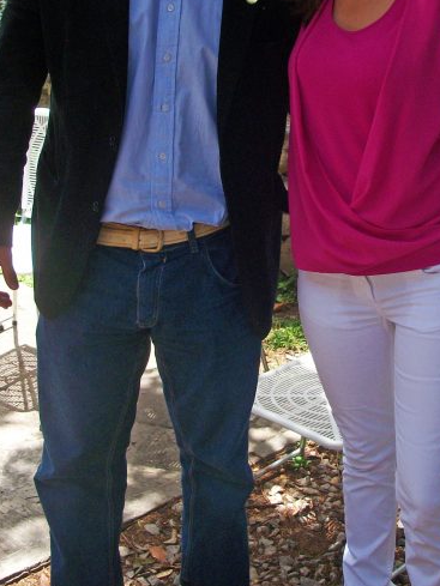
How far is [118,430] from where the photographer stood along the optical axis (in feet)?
9.11

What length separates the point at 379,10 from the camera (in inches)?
90.4

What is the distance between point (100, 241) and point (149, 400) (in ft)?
6.74

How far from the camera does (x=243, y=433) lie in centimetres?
279

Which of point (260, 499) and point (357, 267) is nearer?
point (357, 267)

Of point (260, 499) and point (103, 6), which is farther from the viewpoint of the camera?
point (260, 499)

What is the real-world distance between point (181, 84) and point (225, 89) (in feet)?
0.34

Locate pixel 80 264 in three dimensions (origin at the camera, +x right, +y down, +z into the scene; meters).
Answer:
(-0.32, -0.07, 2.54)

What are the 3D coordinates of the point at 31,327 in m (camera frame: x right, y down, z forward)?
(-0.91, 0.17, 5.34)

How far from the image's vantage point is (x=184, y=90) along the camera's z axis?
2.47 metres

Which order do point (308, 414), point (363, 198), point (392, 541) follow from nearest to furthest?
point (363, 198), point (392, 541), point (308, 414)

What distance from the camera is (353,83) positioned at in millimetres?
2264

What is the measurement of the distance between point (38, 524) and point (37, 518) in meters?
0.03

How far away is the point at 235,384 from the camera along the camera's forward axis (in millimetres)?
2706

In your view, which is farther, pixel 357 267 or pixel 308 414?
pixel 308 414

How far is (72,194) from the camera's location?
251cm

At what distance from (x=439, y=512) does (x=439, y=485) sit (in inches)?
2.8

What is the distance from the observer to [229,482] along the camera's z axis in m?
2.82

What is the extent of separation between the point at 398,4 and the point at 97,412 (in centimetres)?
120

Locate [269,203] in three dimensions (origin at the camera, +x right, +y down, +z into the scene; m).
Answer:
(0.12, -0.22, 2.61)

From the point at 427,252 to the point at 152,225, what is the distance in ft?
2.09

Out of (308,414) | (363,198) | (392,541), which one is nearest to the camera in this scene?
(363,198)

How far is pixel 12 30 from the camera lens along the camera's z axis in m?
2.55
